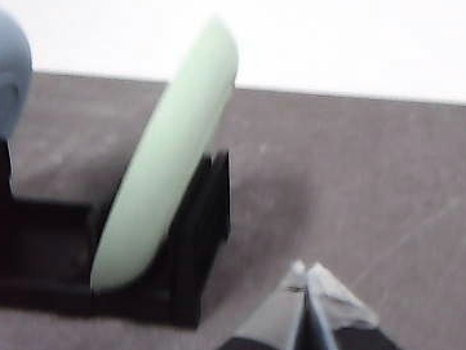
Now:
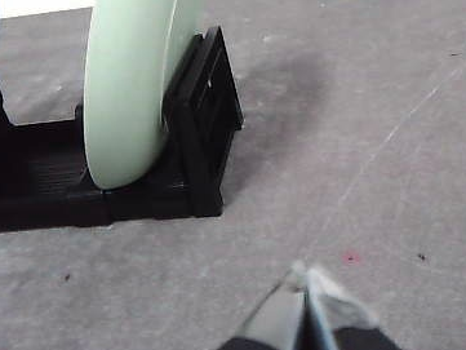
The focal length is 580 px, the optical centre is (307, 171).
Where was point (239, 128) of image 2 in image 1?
[225, 240]
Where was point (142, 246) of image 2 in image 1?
[119, 348]
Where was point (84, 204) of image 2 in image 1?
[71, 296]
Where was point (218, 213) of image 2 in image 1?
[195, 326]
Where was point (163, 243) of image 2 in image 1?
[139, 349]
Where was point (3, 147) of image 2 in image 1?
[1, 218]
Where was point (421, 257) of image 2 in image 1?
out of view
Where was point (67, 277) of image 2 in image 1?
out of view
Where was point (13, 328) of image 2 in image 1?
out of view
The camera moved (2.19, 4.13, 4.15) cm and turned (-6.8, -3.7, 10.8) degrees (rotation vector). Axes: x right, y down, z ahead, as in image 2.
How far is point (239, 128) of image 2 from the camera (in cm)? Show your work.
In image 1: (225, 240)
Lens distortion: small
Corrected for the turn = (225, 240) rotated by (6.8, 3.7, -10.8) degrees = (271, 181)
Disparity in y = 181 - 128 = 53 px
Pixels from centre = 181 - 171 = 10 px
Depth = (focal length * move down - pixels from centre * move ahead) / disparity = (580 * 4.13 - 10 * 4.15) / 53 = (2395.4 - 41.5) / 53 = 2353.9 / 53 = 44.4 cm
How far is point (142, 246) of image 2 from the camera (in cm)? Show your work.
In image 1: (119, 348)
Lens distortion: small
Corrected for the turn = (119, 348) rotated by (6.8, 3.7, -10.8) degrees = (193, 300)
Disparity in y = 300 - 246 = 54 px
Pixels from centre = 300 - 171 = 129 px
Depth = (focal length * move down - pixels from centre * move ahead) / disparity = (580 * 4.13 - 129 * 4.15) / 54 = (2395.4 - 535.35) / 54 = 1860.05 / 54 = 34.4 cm
